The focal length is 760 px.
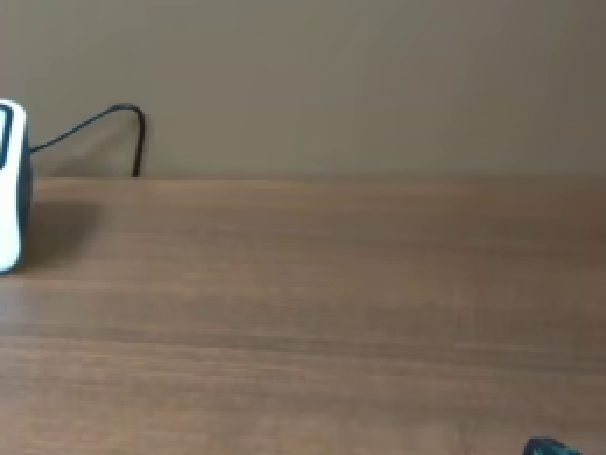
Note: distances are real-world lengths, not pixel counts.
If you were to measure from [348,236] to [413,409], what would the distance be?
0.577ft

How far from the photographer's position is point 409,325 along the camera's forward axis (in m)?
0.453

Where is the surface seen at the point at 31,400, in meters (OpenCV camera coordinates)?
(-0.140, 0.090, 0.377)

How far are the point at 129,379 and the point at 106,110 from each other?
0.288m

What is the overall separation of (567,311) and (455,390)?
106 millimetres

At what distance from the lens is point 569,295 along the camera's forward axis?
487mm

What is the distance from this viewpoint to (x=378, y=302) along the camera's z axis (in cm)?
47.1

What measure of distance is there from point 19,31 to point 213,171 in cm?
19.8

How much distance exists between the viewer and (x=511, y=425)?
0.383 meters

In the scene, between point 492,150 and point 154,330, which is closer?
point 154,330

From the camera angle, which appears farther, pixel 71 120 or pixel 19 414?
pixel 71 120

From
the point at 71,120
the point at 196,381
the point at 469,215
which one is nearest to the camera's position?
the point at 196,381

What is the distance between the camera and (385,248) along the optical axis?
20.87 inches

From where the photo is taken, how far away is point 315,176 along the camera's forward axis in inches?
25.26

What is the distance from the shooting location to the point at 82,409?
37.4 centimetres

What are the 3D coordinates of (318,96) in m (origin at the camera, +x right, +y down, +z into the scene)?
(0.010, -0.104, 0.612)

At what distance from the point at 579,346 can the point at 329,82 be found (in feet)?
0.892

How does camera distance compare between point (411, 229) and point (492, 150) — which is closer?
point (411, 229)

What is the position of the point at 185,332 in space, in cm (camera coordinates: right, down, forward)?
(-6.9, 6.1, 43.6)

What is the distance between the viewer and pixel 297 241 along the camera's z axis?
0.537m

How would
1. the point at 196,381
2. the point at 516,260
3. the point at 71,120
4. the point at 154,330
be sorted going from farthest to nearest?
the point at 71,120 → the point at 516,260 → the point at 154,330 → the point at 196,381

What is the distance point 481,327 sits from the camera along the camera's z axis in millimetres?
454

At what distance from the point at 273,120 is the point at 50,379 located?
1.001 ft
